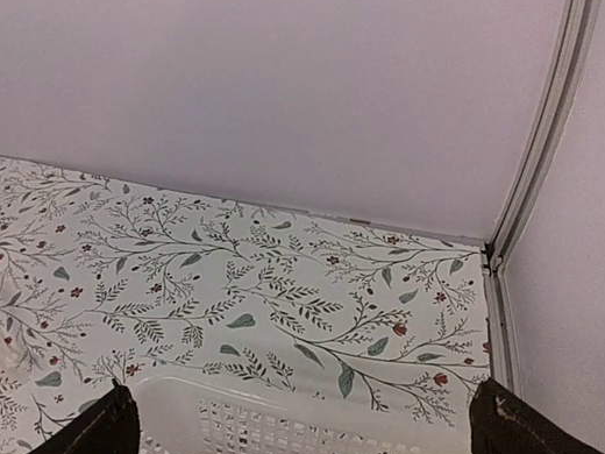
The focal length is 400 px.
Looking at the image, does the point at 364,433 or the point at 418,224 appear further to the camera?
the point at 418,224

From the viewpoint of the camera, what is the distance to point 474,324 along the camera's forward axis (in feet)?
1.392

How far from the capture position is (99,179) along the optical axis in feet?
2.023

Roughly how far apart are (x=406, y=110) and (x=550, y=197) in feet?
0.693

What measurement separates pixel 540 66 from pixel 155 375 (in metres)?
0.501

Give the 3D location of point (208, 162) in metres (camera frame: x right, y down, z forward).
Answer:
(-0.140, -0.095, 0.575)

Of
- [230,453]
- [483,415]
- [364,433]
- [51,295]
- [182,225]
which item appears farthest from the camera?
[182,225]

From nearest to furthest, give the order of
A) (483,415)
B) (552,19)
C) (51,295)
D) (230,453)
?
(483,415), (230,453), (552,19), (51,295)

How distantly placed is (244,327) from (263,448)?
0.161 meters

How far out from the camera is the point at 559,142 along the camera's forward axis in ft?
1.341

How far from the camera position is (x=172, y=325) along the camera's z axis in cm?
41.3

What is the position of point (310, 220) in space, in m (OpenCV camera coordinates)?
(0.011, -0.009, 0.557)

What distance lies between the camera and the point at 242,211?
0.566m

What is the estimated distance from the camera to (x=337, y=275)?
18.92 inches

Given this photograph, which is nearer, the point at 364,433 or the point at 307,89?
the point at 364,433

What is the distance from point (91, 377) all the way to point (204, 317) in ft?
0.470

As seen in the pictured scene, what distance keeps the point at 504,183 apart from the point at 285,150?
0.998ft

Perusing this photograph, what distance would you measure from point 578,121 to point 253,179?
1.454ft

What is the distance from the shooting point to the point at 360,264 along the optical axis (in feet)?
1.622

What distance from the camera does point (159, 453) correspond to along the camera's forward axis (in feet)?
0.923

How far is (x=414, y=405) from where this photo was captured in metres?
0.351

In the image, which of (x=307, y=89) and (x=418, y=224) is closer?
(x=307, y=89)

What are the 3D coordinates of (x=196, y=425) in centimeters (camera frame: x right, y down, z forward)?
(-8.3, 15.7, 27.9)
